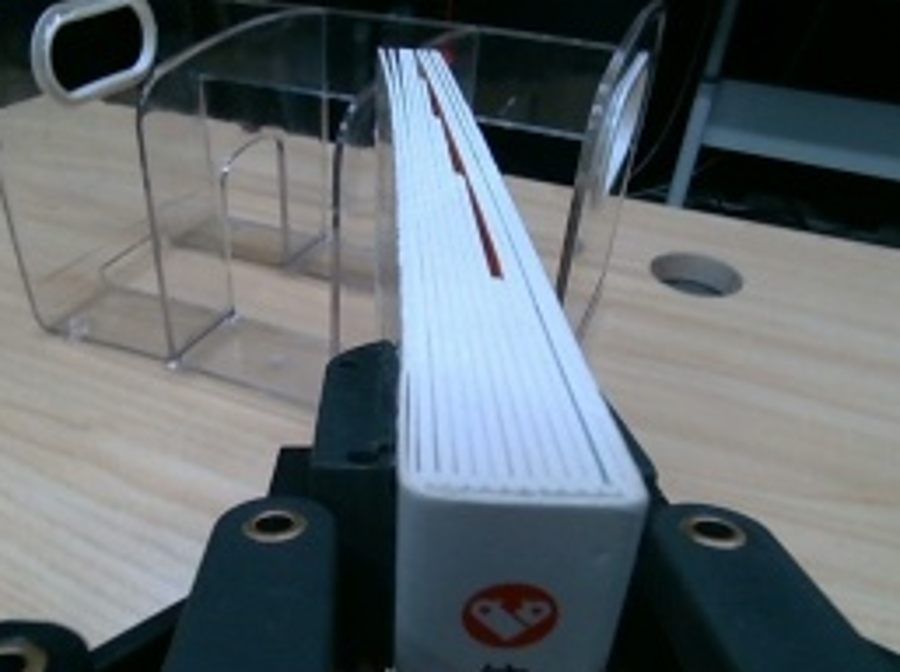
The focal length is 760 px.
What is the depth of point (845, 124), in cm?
155.6
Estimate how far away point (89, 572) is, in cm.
25.1
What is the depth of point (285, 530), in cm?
7.4
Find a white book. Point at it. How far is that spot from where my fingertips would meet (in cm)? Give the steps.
Where the fingertips would meet: pixel (447, 429), depth ≈ 11.2 cm
White book: pixel (520, 481), depth ≈ 6.2 cm
Forward = object depth - fingertip depth = 6.2 - 11.2 = -5.0 cm
Right of the fingertips ≈ 0.2 cm
Down from the fingertips ≈ 0.1 cm
Total distance = √(forward² + right² + down²) = √((-5.0)² + 0.2² + 0.1²) = 5.0 cm
